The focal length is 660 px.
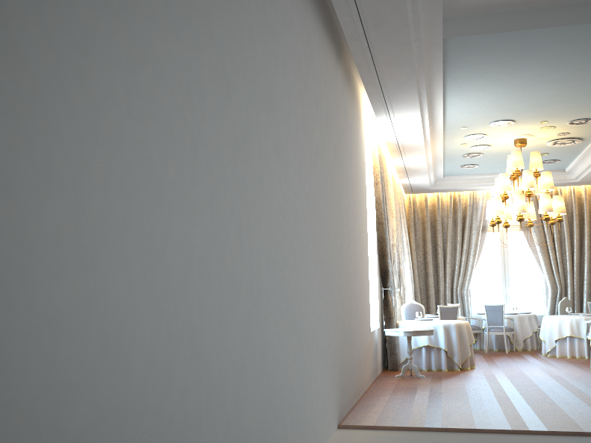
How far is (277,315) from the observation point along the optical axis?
4562 mm

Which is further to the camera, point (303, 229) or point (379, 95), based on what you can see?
point (379, 95)

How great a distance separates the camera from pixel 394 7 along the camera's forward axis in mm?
6354

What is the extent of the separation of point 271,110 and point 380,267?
7.79m

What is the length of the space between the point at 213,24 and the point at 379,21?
3.58 metres

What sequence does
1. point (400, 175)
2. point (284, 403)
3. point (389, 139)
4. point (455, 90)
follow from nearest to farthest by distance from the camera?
1. point (284, 403)
2. point (455, 90)
3. point (389, 139)
4. point (400, 175)

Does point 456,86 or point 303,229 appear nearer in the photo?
point 303,229

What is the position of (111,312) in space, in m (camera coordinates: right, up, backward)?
(-0.63, -0.32, -2.28)

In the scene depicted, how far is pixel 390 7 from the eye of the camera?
250 inches

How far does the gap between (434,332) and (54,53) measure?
34.3 ft

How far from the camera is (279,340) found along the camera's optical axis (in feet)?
15.0

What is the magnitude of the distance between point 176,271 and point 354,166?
257 inches

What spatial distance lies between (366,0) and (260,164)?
2.72 metres

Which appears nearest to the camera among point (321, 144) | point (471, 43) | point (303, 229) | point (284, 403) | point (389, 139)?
point (284, 403)

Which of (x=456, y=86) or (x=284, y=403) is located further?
(x=456, y=86)

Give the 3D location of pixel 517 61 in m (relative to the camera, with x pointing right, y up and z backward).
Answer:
(2.89, 2.09, -8.67)

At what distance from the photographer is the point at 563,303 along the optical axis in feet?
50.5

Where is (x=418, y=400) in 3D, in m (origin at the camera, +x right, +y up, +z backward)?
(1.55, -2.25, -8.39)

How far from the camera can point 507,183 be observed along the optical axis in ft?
41.0

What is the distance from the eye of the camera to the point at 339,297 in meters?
7.33

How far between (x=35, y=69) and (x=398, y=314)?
1293cm

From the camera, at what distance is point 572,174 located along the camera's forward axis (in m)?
16.4

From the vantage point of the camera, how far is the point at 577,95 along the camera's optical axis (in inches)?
403
